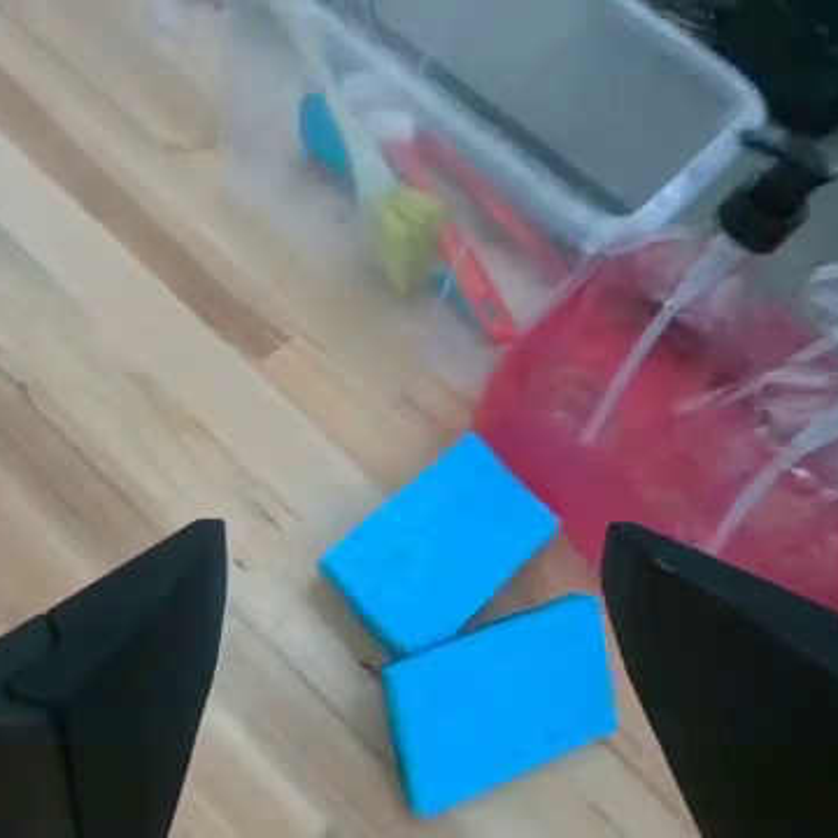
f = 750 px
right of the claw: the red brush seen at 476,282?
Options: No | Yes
Yes
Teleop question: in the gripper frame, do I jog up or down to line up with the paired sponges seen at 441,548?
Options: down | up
down
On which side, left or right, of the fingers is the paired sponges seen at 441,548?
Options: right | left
right
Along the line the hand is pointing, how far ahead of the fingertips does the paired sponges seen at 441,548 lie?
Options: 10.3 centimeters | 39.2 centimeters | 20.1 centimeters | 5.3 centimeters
20.1 centimeters
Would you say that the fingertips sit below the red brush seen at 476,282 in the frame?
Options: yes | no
yes
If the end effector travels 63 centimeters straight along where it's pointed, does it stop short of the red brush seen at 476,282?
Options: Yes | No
No
